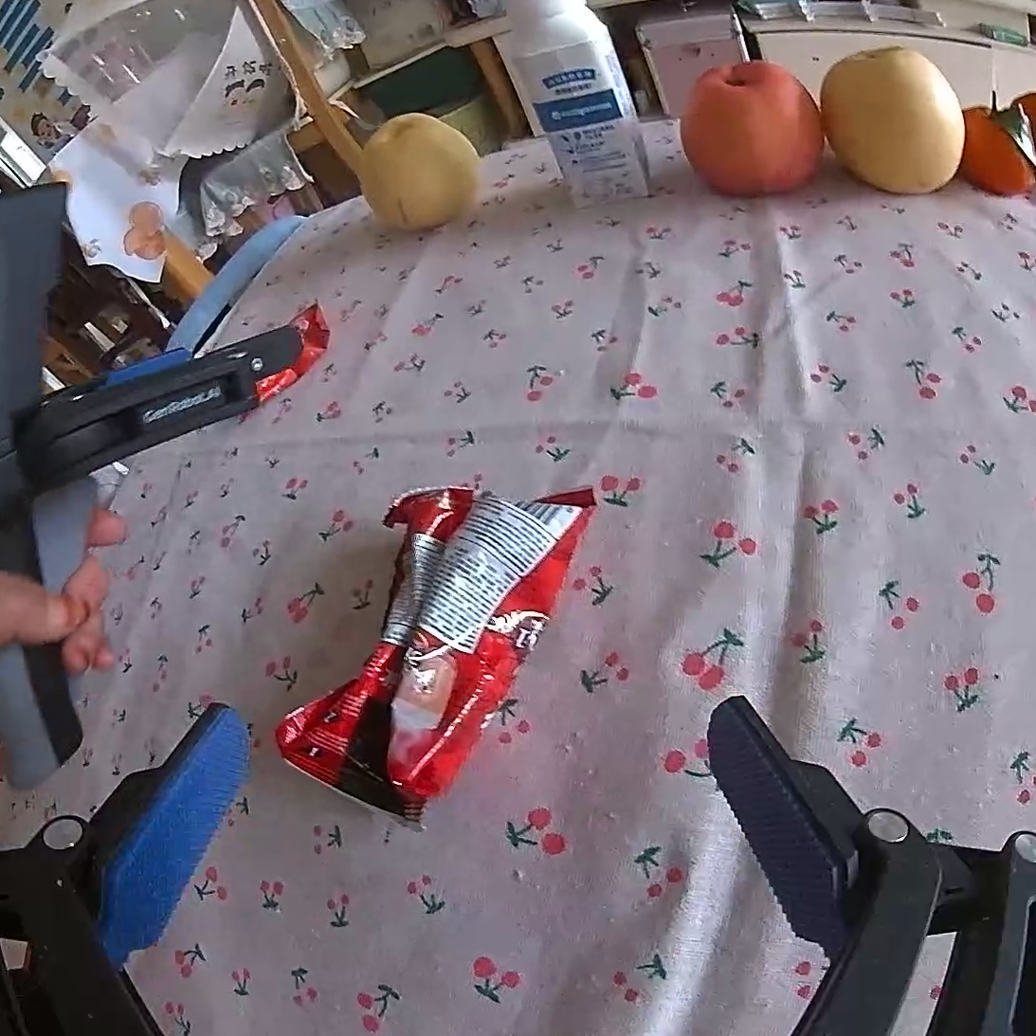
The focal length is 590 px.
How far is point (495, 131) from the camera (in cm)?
119.3
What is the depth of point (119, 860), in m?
0.062
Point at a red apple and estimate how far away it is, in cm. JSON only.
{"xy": [750, 130], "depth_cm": 19.6}
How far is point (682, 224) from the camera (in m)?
0.244
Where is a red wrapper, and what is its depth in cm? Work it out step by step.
Position in the image: (481, 571)
Opposite edges: (351, 794), (503, 498)
Size in the image = sqrt((503 - 351)^2 + (794 - 498)^2) = 333 px
True size ≈ 9.8 cm
Depth = focal length * true size / size in the image = 590 * 9.8 / 333 = 17.4 cm
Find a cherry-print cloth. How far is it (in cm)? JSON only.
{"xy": [902, 468], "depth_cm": 14.6}
